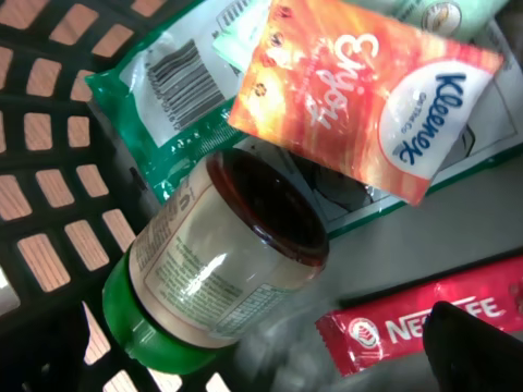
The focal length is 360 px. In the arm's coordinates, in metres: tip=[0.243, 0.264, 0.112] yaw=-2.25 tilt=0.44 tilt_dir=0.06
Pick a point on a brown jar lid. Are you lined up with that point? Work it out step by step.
Brown jar lid: pixel (266, 201)
Going straight down, the gripper lands at: (277, 280)
Error right in the image ≈ -0.008 m
Error up in the image ≈ 0.026 m
Image right, in the arm's axes = (cos(yaw), sin(yaw)) = (cos(-2.25), sin(-2.25)) = (-0.628, -0.778)
Image up, in the arm's axes = (-sin(yaw), cos(yaw)) = (0.778, -0.628)
Move = error right · image right + error up · image up = -0.008 · (-0.628, -0.778) + 0.026 · (0.778, -0.628) = (0.025, -0.010) m
Goal = tip + move = (0.243, 0.264) + (0.025, -0.010) = (0.268, 0.254) m
Length of the move = √(0.025² + (-0.010)²) = 0.027 m
Lined up (within 0.02 m)? 0.027 ≥ 0.02, so no
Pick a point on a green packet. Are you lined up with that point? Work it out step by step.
Green packet: pixel (165, 94)
Going straight down, the gripper lands at: (277, 280)
Error right in the image ≈ -0.072 m
Error up in the image ≈ 0.073 m
Image right, in the arm's axes = (cos(yaw), sin(yaw)) = (cos(-2.25), sin(-2.25)) = (-0.628, -0.778)
Image up, in the arm's axes = (-sin(yaw), cos(yaw)) = (0.778, -0.628)
Move = error right · image right + error up · image up = -0.072 · (-0.628, -0.778) + 0.073 · (0.778, -0.628) = (0.102, 0.010) m
Goal = tip + move = (0.243, 0.264) + (0.102, 0.010) = (0.345, 0.274) m
Length of the move = √(0.102² + 0.010²) = 0.102 m
Lined up (within 0.02 m)? 0.102 ≥ 0.02, so no
